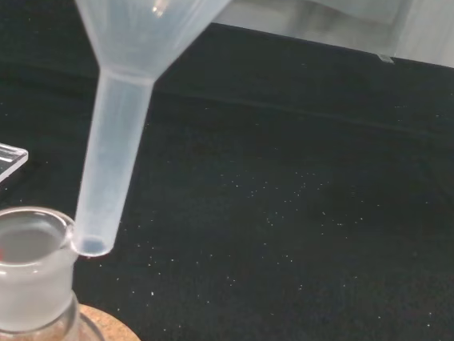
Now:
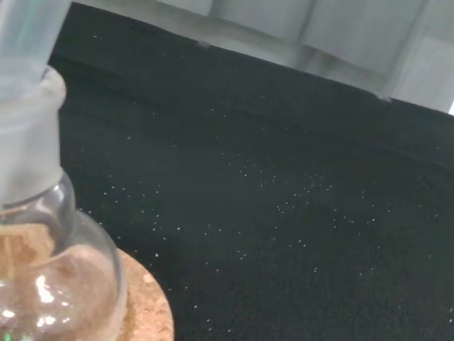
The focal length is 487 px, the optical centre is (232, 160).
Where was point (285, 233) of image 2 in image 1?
[276, 251]
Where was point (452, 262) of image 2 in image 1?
[439, 260]
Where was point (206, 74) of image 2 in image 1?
[201, 61]
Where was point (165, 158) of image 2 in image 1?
[160, 179]
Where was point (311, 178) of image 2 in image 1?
[304, 179]
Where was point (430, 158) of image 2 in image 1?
[428, 132]
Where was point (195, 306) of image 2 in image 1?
out of view
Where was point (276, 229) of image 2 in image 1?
[267, 247]
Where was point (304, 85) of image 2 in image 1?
[302, 57]
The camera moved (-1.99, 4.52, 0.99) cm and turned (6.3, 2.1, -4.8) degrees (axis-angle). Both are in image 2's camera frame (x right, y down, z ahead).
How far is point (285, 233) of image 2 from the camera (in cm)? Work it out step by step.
Match in image 1: (276, 251)
Lens distortion: small
Without the rotation = (276, 251) rotated by (-6.3, -2.1, 4.8) degrees = (249, 310)
Disparity in y = 310 - 233 = 77 px
Pixels from centre = 310 - 160 = 150 px
Depth = (focal length * move down - pixels from centre * move ahead) / disparity = (487 * 4.52 - 150 * 0.99) / 77 = (2201.24 - 148.5) / 77 = 2052.74 / 77 = 26.7 cm
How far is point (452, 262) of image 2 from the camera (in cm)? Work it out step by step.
Match in image 1: (439, 260)
Lens distortion: small
Without the rotation = (439, 260) rotated by (-6.3, -2.1, 4.8) degrees = (413, 332)
Disparity in y = 332 - 262 = 70 px
Pixels from centre = 332 - 160 = 172 px
Depth = (focal length * move down - pixels from centre * move ahead) / disparity = (487 * 4.52 - 172 * 0.99) / 70 = (2201.24 - 170.28) / 70 = 2030.96 / 70 = 29.0 cm
